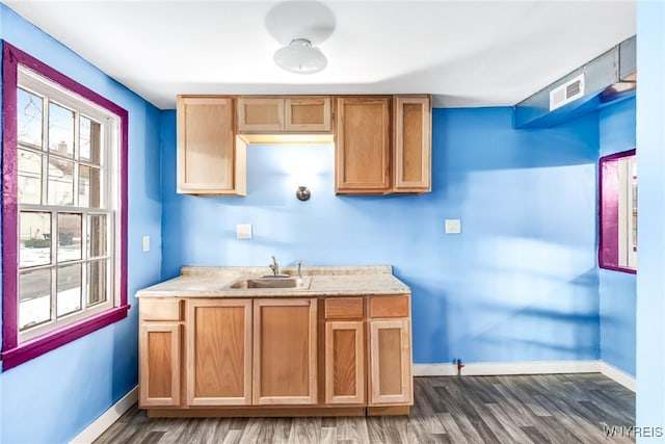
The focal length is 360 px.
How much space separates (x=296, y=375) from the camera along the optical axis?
236 cm

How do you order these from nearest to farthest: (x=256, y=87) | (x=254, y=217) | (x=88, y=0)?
1. (x=88, y=0)
2. (x=256, y=87)
3. (x=254, y=217)

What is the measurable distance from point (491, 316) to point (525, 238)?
72 centimetres

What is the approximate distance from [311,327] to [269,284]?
2.18ft

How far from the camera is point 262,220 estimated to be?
3.07m

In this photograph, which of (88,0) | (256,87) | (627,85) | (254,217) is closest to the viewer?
(88,0)

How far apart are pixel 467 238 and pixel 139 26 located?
106 inches

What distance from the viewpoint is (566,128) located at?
3.07 meters

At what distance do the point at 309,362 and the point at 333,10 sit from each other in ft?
6.56

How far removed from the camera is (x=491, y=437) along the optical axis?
2184 mm

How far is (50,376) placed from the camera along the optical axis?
1.85 metres

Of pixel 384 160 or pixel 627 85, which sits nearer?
pixel 627 85

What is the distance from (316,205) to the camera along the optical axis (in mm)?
3080

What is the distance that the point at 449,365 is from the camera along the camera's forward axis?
306cm

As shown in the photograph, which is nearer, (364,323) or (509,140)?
(364,323)

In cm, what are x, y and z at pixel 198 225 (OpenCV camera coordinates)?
(-112, 3, 306)

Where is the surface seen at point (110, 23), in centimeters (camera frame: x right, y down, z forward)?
(-107, -96, 176)

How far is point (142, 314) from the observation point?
237cm

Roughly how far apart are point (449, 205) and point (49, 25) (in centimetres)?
284

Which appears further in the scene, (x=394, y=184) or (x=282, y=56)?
(x=394, y=184)

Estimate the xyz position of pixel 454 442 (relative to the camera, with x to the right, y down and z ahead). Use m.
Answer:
(0.71, 1.29, 2.13)

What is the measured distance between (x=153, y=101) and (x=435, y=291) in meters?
2.76

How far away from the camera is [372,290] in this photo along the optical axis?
239 cm
